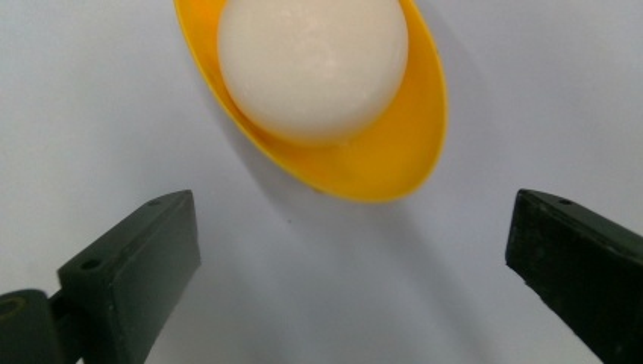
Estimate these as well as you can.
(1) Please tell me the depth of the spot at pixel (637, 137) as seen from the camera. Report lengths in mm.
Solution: The camera is 157 millimetres from the spot at pixel (637, 137).
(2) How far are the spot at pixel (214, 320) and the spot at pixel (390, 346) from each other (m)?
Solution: Around 0.086 metres, point to point.
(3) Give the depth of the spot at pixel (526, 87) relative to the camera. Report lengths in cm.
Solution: Around 16.1 centimetres.
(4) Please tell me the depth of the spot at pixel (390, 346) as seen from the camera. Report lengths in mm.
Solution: 157 millimetres or so.
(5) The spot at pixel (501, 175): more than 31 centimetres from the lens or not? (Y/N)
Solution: N
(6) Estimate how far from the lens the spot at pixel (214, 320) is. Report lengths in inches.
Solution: It's 6.3 inches away.
